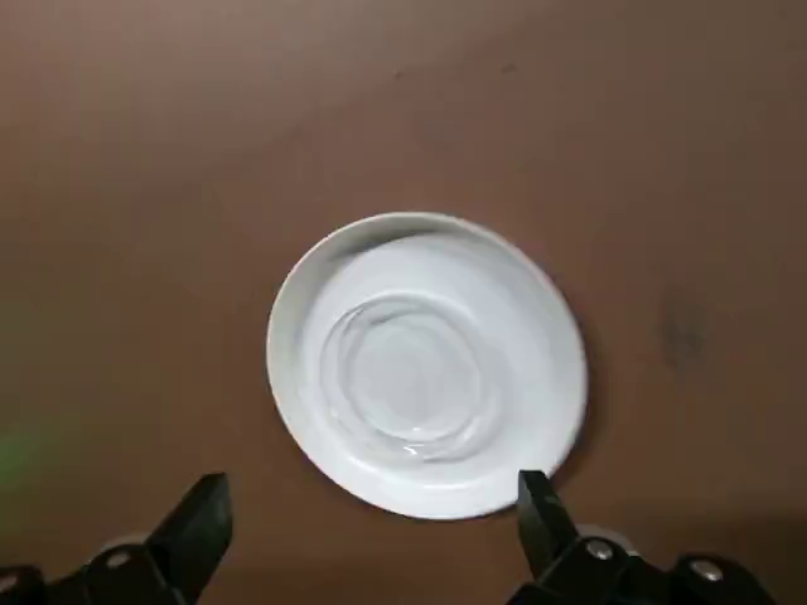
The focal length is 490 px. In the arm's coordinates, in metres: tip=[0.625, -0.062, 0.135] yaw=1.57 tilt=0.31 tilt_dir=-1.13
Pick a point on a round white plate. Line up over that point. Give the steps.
Round white plate: at (426, 358)
Going straight down, the gripper lands at: (455, 346)
Gap right in the picture ≈ -0.017 m
Gap up in the picture ≈ -0.008 m
Picture right, in the arm's axes = (cos(yaw), sin(yaw)) = (cos(1.57), sin(1.57)) = (0.001, 1.000)
Picture up, in the arm's axes = (-sin(yaw), cos(yaw)) = (-1.000, 0.001)
Move = gap right × picture right + gap up × picture up = -0.017 × (0.001, 1.000) + (-0.008) × (-1.000, 0.001) = (0.008, -0.017) m
Goal = tip + move = (0.625, -0.062) + (0.008, -0.017) = (0.633, -0.079) m
Length of the move = √(0.008² + (-0.017)²) = 0.019 m
Already lined up (within 0.02 m)? 0.019 < 0.02, so yes
